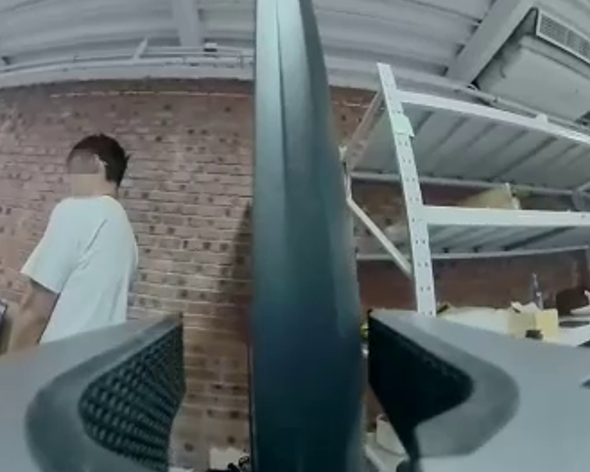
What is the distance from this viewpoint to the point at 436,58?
168.8 centimetres

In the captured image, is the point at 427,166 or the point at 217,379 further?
the point at 427,166

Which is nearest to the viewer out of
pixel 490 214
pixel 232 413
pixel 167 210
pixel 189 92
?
pixel 490 214

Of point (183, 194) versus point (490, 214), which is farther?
point (183, 194)

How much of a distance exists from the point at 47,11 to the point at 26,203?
1.476 meters

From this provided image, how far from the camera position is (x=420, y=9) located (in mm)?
1308

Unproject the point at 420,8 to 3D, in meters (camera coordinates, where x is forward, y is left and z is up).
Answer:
(1.293, -0.858, 1.425)

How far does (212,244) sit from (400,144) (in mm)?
952

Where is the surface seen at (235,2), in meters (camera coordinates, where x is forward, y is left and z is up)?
(1.297, 0.361, 1.471)

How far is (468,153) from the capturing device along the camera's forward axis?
1.188 meters

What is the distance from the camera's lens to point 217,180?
53.98 inches

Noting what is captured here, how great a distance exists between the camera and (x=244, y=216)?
134.2 cm

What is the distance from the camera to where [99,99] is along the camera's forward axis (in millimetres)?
1398

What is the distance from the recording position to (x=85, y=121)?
135.8 centimetres

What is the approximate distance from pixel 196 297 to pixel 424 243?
3.270 ft

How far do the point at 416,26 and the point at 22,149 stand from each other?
2.880 m

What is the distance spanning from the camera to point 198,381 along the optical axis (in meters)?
1.144

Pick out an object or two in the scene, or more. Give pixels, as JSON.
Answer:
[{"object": "white T-shirt", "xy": [88, 266]}]
